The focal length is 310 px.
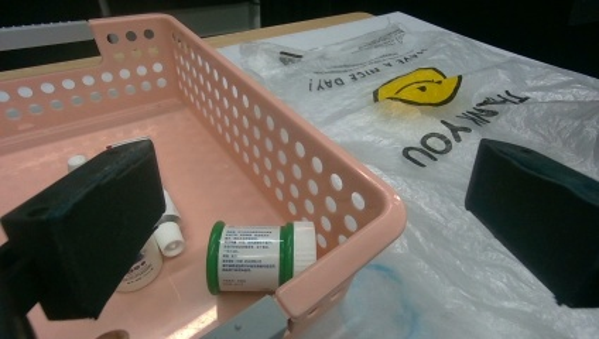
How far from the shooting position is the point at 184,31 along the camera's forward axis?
9.97 inches

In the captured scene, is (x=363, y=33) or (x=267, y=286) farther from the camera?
(x=363, y=33)

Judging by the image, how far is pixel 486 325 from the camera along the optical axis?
17.2 centimetres

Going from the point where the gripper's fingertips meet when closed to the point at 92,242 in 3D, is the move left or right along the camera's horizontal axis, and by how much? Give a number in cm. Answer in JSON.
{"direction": "left", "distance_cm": 4.5}

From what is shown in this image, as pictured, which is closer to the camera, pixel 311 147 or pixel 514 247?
pixel 514 247

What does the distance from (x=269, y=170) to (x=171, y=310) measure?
0.325ft

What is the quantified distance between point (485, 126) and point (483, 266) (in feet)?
0.60

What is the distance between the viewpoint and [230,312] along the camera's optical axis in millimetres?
167

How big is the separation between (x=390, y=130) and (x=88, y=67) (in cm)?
28.2

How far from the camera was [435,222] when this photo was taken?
0.22 m

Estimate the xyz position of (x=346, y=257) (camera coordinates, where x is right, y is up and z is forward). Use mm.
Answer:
(16, -30, 103)

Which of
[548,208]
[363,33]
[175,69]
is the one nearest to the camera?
[548,208]

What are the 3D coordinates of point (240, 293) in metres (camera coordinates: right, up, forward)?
(-0.034, -0.070, 0.175)

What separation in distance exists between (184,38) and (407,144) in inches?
8.66

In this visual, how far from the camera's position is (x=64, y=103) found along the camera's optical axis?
266mm

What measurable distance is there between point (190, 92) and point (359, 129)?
0.546ft

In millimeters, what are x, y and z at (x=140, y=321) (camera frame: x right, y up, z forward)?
(-84, -80, 160)

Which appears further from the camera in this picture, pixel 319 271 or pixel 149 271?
pixel 149 271

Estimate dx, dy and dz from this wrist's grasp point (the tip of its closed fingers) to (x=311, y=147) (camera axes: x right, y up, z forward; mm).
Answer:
(1, 7, 52)

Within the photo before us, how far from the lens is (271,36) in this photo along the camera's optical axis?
51.3cm

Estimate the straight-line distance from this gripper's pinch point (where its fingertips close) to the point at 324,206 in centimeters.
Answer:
6.4

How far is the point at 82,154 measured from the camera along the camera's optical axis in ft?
0.83

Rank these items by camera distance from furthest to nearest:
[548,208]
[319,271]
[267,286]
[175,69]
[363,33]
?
[363,33], [175,69], [267,286], [319,271], [548,208]

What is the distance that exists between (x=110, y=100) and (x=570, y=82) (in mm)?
554

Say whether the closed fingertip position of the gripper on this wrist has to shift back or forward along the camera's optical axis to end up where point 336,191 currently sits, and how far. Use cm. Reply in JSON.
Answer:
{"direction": "forward", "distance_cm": 4.5}

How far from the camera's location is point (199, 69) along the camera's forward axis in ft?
0.82

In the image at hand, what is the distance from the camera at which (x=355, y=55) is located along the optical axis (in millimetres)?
426
